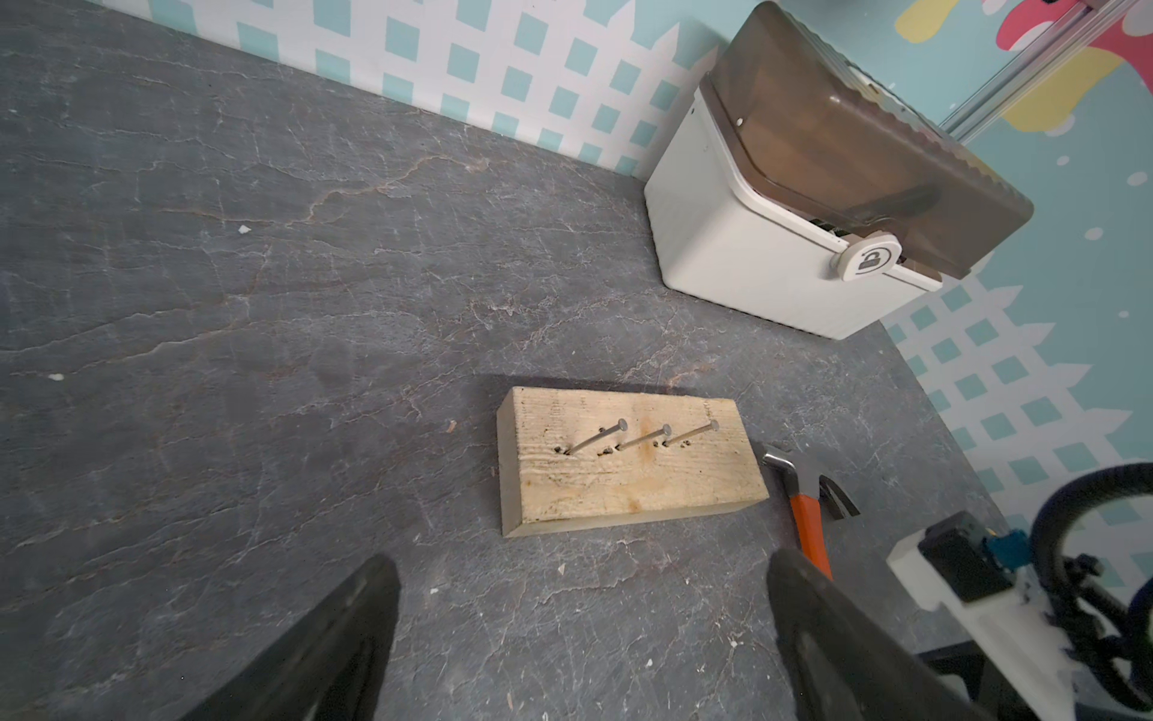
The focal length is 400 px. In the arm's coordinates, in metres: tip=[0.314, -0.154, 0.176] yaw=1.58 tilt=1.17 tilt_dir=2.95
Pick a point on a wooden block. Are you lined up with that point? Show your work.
Wooden block: pixel (590, 489)
Where the gripper would land if lowered vertically: (452, 634)
Error right in the image ≈ 0.064 m
Error up in the image ≈ 0.069 m
Image right, in the arm's axes = (cos(yaw), sin(yaw)) = (cos(1.58), sin(1.58)) = (-0.009, 1.000)
Image up, in the arm's axes = (-sin(yaw), cos(yaw)) = (-1.000, -0.009)
Move = error right × image right + error up × image up = 0.064 × (-0.009, 1.000) + 0.069 × (-1.000, -0.009) = (-0.070, 0.063) m
Target = tip + move = (0.314, -0.154) + (-0.070, 0.063) = (0.244, -0.091) m
Length of the move = √((-0.070)² + 0.063²) = 0.094 m
Lined up (within 0.02 m)? 0.094 ≥ 0.02, so no
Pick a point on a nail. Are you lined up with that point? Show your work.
Nail: pixel (622, 426)
Where the gripper would land if lowered vertically: (452, 634)
Error right in the image ≈ 0.084 m
Error up in the image ≈ 0.110 m
Image right, in the arm's axes = (cos(yaw), sin(yaw)) = (cos(1.58), sin(1.58)) = (-0.009, 1.000)
Image up, in the arm's axes = (-sin(yaw), cos(yaw)) = (-1.000, -0.009)
Move = error right × image right + error up × image up = 0.084 × (-0.009, 1.000) + 0.110 × (-1.000, -0.009) = (-0.111, 0.083) m
Target = tip + move = (0.314, -0.154) + (-0.111, 0.083) = (0.203, -0.071) m
Length of the move = √((-0.111)² + 0.083²) = 0.139 m
Lined up (within 0.02 m)? 0.139 ≥ 0.02, so no
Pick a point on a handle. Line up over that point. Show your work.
Handle: pixel (806, 506)
Where the gripper would land if lowered vertically: (452, 634)
Error right in the image ≈ 0.288 m
Error up in the image ≈ 0.095 m
Image right, in the arm's axes = (cos(yaw), sin(yaw)) = (cos(1.58), sin(1.58)) = (-0.009, 1.000)
Image up, in the arm's axes = (-sin(yaw), cos(yaw)) = (-1.000, -0.009)
Move = error right × image right + error up × image up = 0.288 × (-0.009, 1.000) + 0.095 × (-1.000, -0.009) = (-0.098, 0.287) m
Target = tip + move = (0.314, -0.154) + (-0.098, 0.287) = (0.216, 0.133) m
Length of the move = √((-0.098)² + 0.287²) = 0.303 m
Already lined up (within 0.02 m)? 0.303 ≥ 0.02, so no
